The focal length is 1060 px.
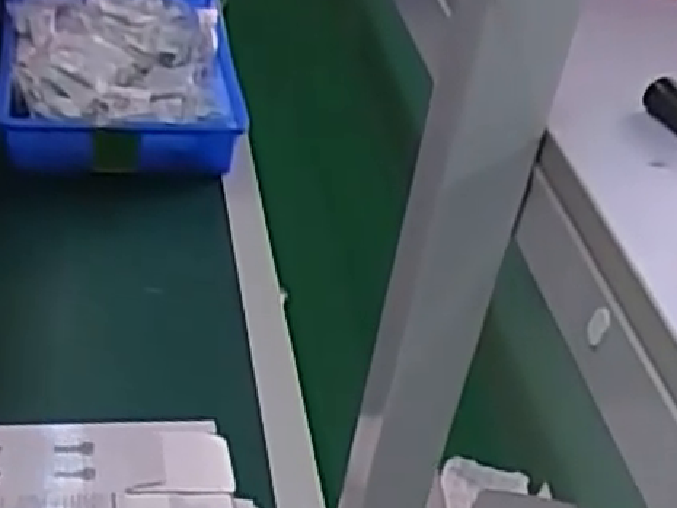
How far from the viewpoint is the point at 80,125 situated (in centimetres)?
121.0

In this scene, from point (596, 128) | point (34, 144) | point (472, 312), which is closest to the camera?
point (596, 128)

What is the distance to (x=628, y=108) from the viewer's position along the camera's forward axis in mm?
500

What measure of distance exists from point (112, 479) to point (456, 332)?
1.051ft

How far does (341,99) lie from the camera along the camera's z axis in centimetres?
184.5

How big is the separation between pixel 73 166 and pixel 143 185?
84 mm

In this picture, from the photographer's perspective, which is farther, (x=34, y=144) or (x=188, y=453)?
(x=34, y=144)

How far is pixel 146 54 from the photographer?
137.7cm

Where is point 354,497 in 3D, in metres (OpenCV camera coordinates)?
(0.013, 0.189, 0.820)

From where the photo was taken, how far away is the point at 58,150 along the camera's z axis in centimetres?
121.5

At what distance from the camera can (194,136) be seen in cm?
122.3

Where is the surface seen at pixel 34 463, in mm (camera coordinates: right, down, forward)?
(-231, 159, 782)

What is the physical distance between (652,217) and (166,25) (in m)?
1.10

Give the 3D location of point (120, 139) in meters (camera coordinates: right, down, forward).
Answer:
(-0.250, -0.132, 1.214)

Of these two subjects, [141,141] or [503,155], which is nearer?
[503,155]

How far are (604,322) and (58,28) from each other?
1124 millimetres

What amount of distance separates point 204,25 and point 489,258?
3.060 feet

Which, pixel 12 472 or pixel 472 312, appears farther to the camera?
pixel 12 472

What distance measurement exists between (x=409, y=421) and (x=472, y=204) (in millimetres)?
350

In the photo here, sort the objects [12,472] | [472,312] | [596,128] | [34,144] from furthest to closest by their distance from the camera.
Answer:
[34,144] > [12,472] > [472,312] > [596,128]

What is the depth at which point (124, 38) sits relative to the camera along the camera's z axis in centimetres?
139.6

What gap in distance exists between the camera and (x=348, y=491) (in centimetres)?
81.5

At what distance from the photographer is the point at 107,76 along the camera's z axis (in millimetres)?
1330
